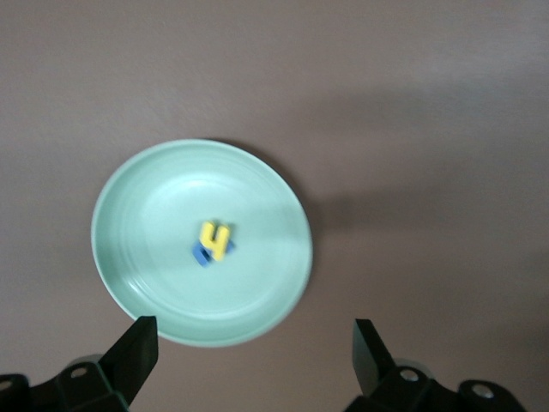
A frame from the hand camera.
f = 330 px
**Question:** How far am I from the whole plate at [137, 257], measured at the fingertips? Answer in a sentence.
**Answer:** Right now, the whole plate at [137, 257] is 204 mm from the gripper tips.

